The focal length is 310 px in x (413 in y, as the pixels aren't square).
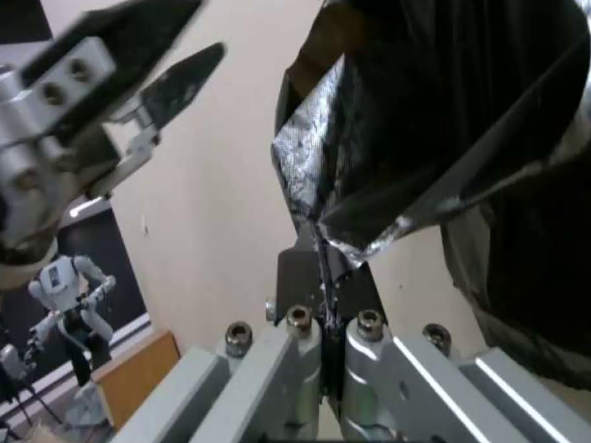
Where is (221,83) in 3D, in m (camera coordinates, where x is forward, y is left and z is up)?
(0.592, 0.138, 0.194)

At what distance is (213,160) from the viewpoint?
70.9 cm

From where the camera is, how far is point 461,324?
1.263 feet

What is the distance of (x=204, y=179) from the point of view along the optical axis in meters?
0.77

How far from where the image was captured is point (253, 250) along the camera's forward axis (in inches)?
27.44

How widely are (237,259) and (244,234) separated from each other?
0.261 ft

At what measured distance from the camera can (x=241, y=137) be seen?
1.972 ft

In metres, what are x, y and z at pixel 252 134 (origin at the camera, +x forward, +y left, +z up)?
(0.572, 0.077, 0.118)

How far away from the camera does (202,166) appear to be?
75.9 centimetres

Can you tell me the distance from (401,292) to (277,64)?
1.007ft

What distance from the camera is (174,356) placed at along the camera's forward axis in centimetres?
135.8

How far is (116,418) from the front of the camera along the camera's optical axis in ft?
3.90

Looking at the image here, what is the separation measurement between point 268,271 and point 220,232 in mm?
184

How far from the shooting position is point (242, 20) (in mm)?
501

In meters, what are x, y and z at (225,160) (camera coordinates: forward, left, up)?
(0.669, 0.148, 0.096)
